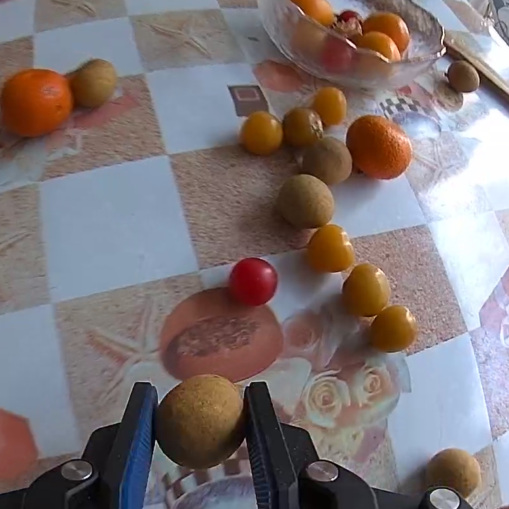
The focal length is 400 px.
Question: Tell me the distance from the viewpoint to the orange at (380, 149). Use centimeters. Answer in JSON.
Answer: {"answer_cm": 17.9}

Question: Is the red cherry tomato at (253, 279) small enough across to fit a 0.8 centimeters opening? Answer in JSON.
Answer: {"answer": false}

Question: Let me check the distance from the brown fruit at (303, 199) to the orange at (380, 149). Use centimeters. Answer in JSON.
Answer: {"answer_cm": 5.4}

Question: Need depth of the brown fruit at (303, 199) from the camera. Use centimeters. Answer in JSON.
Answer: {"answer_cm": 17.1}

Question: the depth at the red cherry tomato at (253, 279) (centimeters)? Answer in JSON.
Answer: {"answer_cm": 16.4}

